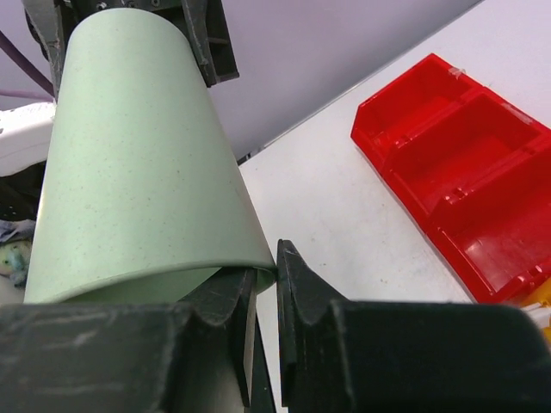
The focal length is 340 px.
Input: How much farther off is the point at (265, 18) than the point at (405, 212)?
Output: About 11.5 centimetres
